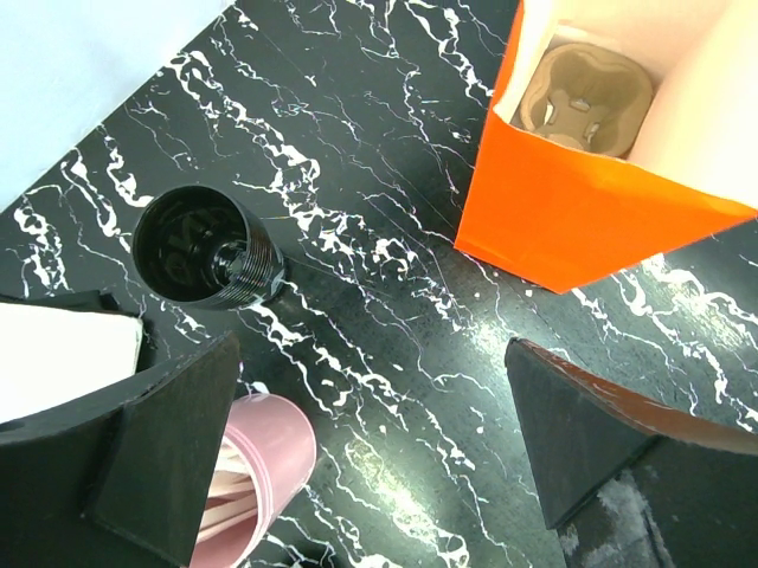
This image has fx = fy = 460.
**Question:** For alignment with the pink cup at (269, 431), what lateral step should the arm take?
**Answer:** Left by 3.3 inches

**Question:** Can you tell how far the pink cup at (269, 431) is from the camera?
**Answer:** 13.9 inches

**Question:** find the forward offset of the lidless black cup at (204, 253) from the fingertips along the tool axis
**Answer:** 8.0 inches

**Question:** Camera view: the lidless black cup at (204, 253) left or right of the gripper?
**Answer:** Left

